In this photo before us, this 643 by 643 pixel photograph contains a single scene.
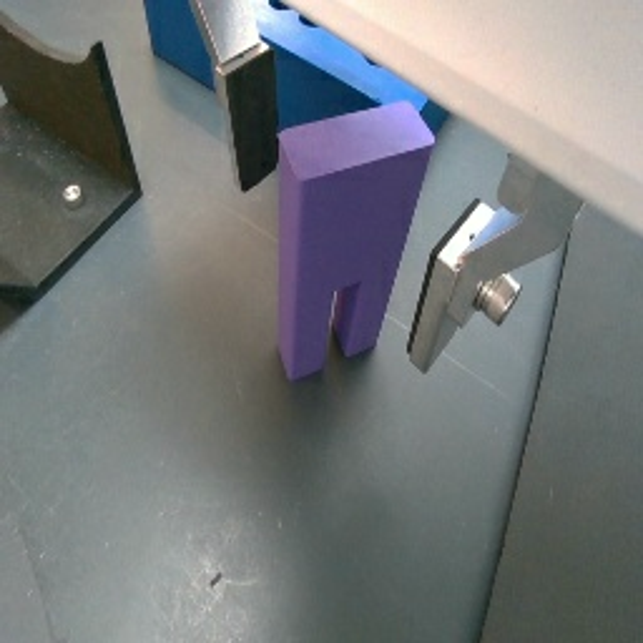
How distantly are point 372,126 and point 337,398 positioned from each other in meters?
0.104

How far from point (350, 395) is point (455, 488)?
0.060 metres

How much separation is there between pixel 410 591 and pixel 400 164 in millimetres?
131

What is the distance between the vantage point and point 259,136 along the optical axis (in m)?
0.166

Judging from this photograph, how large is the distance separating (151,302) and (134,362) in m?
0.029

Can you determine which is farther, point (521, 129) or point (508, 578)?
point (508, 578)

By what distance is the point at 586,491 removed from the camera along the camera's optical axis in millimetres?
159

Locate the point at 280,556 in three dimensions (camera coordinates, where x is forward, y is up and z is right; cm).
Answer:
(16.7, -7.6, -1.5)

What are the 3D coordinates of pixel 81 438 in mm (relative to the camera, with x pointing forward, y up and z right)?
(182, -41, -109)

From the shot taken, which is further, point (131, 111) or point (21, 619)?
point (131, 111)

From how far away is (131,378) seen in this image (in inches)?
7.76

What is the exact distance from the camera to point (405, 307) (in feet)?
0.754

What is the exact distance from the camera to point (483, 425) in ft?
0.659

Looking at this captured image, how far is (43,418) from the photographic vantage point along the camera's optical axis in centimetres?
18.5

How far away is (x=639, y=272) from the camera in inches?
8.05

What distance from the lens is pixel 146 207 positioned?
0.249m

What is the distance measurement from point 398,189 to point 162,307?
14.0 cm

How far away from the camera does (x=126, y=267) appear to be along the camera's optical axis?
227mm

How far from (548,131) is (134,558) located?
17.9 cm

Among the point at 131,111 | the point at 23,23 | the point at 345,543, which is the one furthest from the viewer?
the point at 23,23

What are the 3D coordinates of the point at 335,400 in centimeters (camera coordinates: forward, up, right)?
(20.1, -3.0, 1.1)

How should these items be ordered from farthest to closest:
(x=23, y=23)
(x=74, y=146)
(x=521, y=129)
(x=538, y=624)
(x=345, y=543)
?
(x=23, y=23) → (x=74, y=146) → (x=345, y=543) → (x=538, y=624) → (x=521, y=129)
